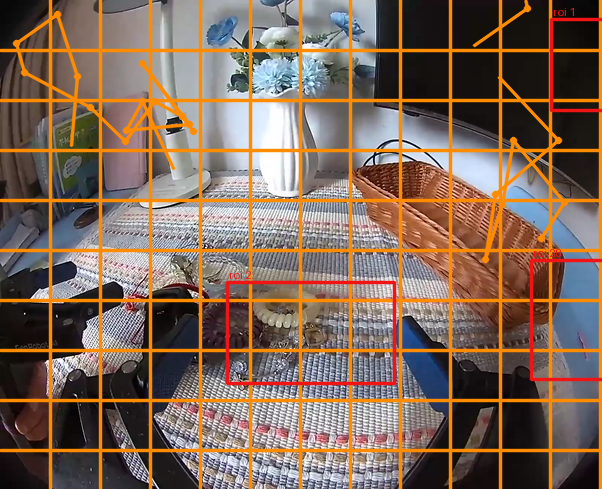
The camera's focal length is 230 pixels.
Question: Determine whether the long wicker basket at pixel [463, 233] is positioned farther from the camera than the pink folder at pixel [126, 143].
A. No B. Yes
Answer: A

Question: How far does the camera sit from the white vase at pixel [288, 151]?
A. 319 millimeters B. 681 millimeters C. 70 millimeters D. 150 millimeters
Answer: A

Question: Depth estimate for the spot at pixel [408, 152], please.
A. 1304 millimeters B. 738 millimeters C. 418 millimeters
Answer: C

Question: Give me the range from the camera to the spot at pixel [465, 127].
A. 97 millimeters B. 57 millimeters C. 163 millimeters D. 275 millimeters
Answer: D

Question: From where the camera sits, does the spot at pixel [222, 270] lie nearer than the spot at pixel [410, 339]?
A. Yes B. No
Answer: B

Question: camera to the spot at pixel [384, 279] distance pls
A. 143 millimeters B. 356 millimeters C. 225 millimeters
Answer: C

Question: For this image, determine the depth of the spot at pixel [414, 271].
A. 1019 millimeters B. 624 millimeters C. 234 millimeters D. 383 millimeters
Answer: C

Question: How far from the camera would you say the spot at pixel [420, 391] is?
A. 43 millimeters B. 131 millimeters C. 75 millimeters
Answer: B

